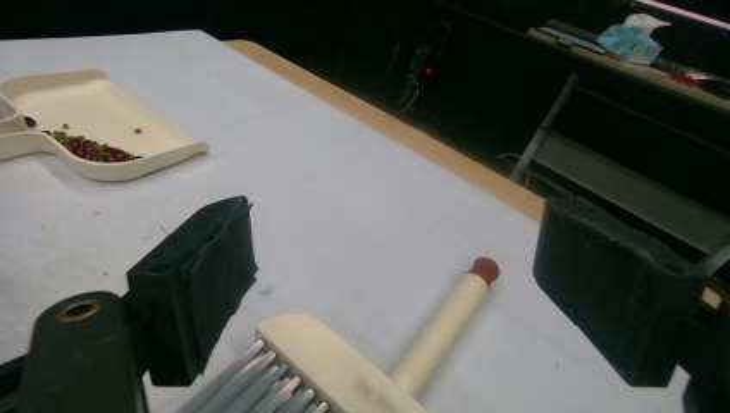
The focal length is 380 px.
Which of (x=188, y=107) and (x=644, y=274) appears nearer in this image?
(x=644, y=274)

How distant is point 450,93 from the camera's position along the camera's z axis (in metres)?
1.877

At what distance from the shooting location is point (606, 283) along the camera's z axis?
74mm

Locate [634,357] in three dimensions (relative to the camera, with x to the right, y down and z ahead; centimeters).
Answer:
(4.9, 2.7, 6.8)

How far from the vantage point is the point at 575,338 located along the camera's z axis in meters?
0.285

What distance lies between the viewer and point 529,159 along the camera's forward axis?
1.545 meters

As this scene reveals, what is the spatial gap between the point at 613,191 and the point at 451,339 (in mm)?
1534

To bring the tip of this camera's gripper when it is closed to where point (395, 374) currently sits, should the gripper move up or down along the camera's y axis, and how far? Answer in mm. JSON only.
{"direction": "down", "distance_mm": 89}

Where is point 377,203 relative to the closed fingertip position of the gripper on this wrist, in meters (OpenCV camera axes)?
(0.004, -0.009, 0.246)

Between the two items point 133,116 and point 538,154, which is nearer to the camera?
point 133,116

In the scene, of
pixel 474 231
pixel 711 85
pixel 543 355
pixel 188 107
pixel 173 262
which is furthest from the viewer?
pixel 711 85

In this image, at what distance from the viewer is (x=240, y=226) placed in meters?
0.090

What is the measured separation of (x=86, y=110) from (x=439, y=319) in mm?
380

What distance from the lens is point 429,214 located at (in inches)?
14.35

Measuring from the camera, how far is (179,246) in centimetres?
7.0

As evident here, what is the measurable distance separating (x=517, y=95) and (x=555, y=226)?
1684 millimetres

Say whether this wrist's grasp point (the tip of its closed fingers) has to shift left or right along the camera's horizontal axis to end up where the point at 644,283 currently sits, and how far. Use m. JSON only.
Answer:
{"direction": "right", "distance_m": 0.041}

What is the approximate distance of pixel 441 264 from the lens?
31.4 cm

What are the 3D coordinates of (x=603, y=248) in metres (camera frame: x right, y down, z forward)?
(0.048, 0.009, 0.075)

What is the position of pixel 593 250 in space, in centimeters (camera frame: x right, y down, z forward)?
(4.8, 0.9, 7.7)

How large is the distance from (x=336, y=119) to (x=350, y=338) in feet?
1.010

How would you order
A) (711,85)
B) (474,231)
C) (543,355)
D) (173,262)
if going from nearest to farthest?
(173,262) < (543,355) < (474,231) < (711,85)

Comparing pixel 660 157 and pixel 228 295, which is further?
pixel 660 157

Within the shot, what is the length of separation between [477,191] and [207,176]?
0.917 ft

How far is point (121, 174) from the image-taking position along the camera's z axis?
292 millimetres

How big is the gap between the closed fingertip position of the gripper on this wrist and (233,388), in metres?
0.132

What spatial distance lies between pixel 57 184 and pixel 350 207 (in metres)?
0.229
